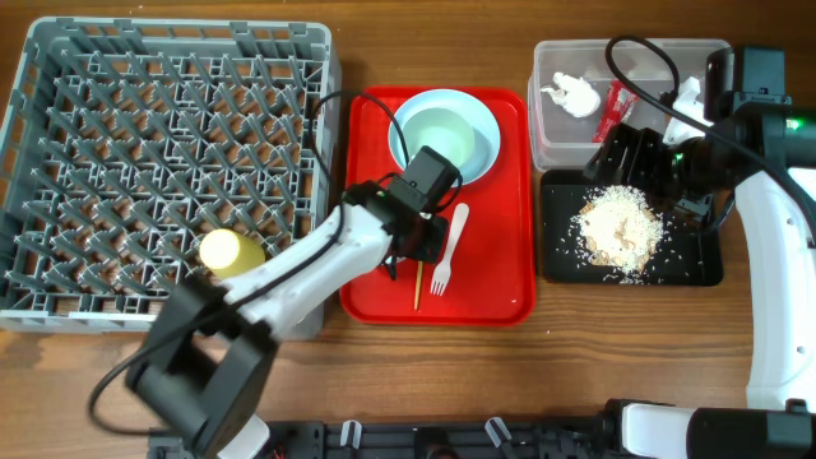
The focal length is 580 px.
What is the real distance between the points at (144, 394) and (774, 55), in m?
0.599
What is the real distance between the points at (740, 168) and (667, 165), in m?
0.123
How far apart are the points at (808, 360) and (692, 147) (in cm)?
23.6
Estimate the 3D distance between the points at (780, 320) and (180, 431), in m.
0.453
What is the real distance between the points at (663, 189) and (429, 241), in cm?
29.3
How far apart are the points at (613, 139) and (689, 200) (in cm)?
10.4
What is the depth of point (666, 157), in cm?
59.6
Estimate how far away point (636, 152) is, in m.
0.612
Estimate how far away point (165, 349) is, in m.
0.444
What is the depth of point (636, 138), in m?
0.618
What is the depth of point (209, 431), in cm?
43.8
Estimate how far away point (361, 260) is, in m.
0.550
